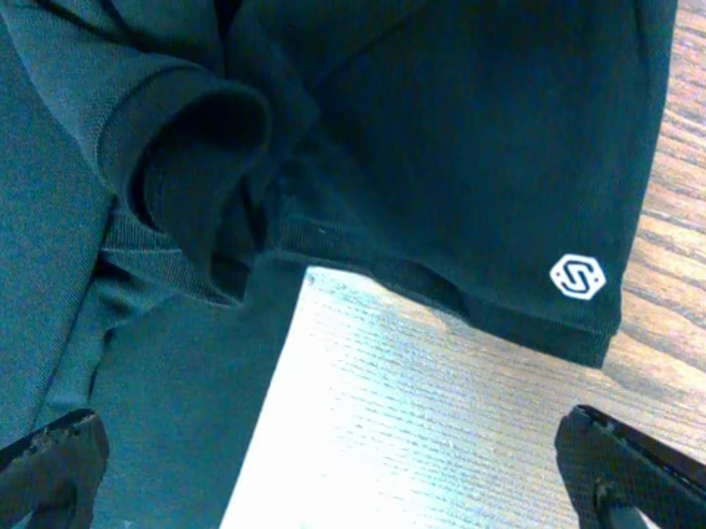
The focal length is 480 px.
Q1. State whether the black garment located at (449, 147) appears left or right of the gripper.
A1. Right

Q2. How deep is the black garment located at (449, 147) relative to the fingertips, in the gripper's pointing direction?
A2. About 4.1in

